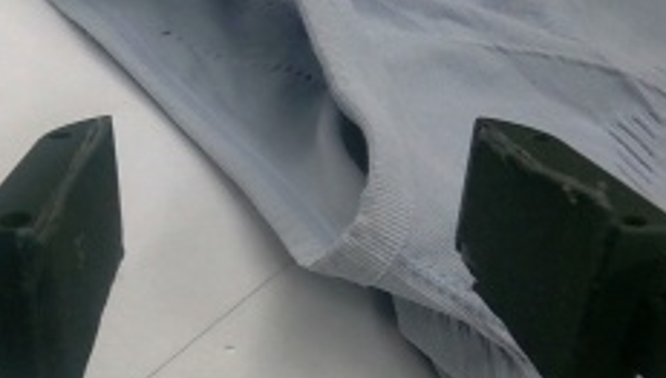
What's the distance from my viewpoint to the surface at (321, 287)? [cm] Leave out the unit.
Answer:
20.2
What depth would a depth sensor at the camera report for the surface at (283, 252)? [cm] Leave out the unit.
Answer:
20.5
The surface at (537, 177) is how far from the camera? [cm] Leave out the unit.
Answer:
9.7
